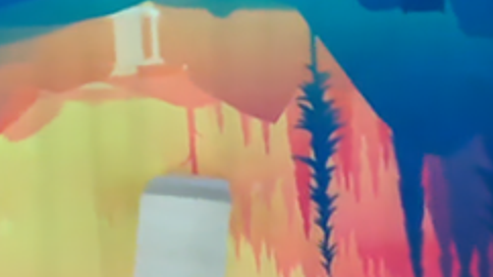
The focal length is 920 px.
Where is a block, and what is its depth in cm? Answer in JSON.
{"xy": [182, 247], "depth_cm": 30.4}
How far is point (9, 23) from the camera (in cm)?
41.2
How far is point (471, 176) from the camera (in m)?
0.427
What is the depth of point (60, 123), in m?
0.416
